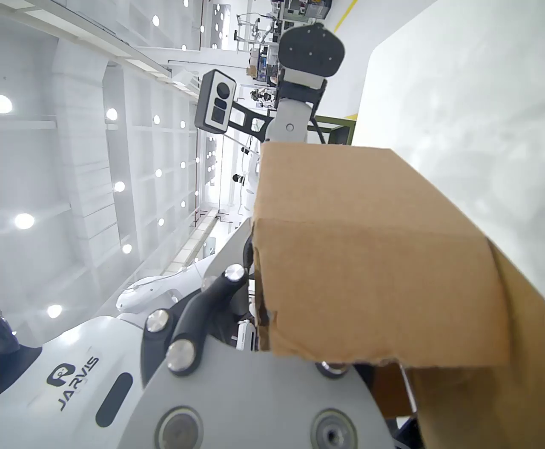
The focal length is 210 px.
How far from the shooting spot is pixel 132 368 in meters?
0.296

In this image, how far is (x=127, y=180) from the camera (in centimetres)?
491.4

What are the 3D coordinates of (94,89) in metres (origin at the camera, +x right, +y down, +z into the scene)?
(-3.502, -2.633, 3.972)

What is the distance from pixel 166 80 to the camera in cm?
565.0

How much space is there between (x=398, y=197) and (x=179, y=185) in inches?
293.63

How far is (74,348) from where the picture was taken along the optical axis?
28.5cm

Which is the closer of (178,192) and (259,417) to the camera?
(259,417)

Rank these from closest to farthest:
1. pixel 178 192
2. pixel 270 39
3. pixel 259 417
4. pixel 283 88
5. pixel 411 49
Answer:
pixel 259 417
pixel 283 88
pixel 411 49
pixel 270 39
pixel 178 192

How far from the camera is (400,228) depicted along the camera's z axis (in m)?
0.063

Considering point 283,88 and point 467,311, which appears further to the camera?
point 283,88

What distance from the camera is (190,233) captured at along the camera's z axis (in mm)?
7084

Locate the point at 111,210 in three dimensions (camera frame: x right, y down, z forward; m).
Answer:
(-3.505, -0.117, 4.582)

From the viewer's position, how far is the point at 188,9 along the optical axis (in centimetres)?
558.6

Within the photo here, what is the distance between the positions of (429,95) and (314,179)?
15.22 inches

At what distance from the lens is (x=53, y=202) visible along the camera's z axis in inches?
140.16

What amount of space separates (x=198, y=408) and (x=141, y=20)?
708.0 centimetres

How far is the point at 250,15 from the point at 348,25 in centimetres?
401.2

